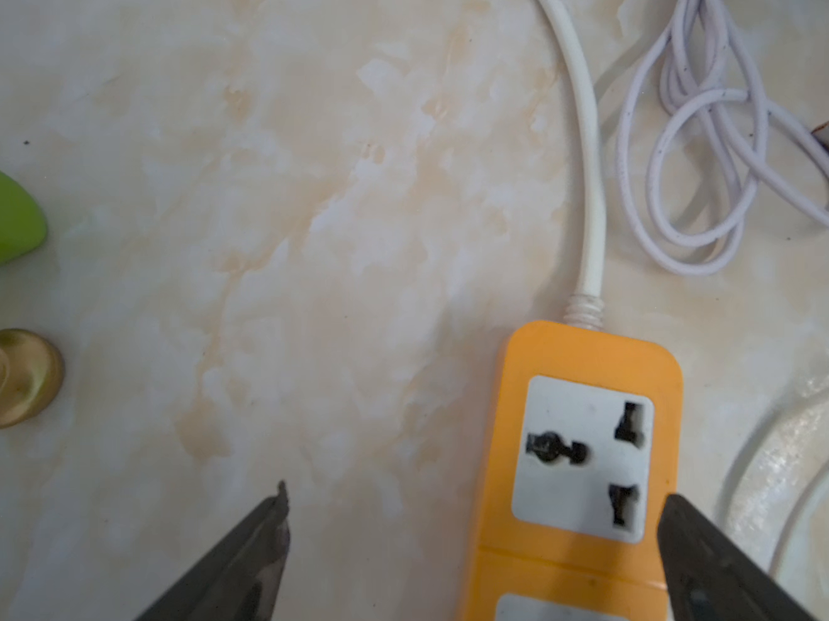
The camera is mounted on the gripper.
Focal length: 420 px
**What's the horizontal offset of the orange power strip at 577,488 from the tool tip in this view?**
0.024 metres right.

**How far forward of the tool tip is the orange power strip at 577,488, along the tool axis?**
0.008 metres.

